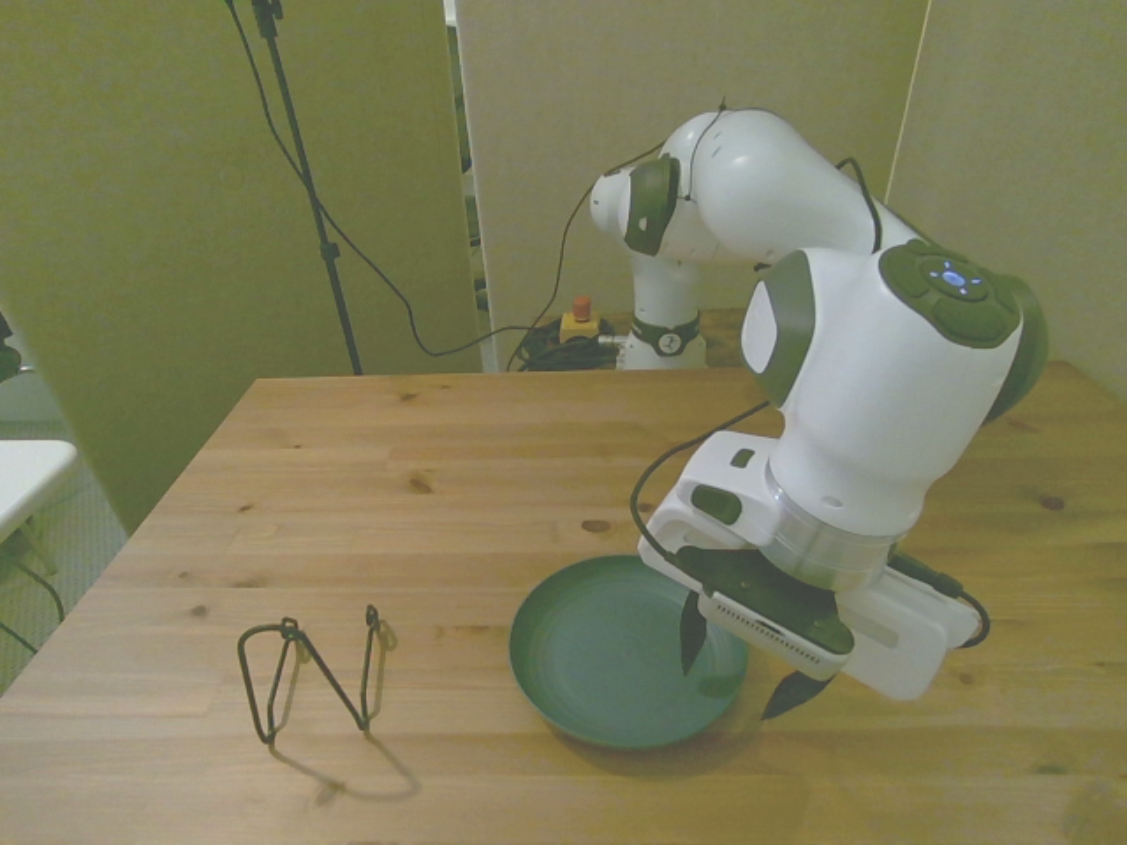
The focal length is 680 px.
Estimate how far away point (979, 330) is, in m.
0.299
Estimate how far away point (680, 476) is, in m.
0.420
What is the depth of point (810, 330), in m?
0.368
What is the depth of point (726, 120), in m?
0.616
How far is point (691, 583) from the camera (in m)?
0.481
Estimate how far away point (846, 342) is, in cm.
33.1
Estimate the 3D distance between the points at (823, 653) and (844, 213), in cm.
33.6
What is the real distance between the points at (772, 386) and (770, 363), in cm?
1.4
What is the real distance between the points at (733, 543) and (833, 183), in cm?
30.8
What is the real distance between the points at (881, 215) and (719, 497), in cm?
28.3
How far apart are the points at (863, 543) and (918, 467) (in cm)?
5.5
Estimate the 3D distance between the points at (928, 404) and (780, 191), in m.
0.302
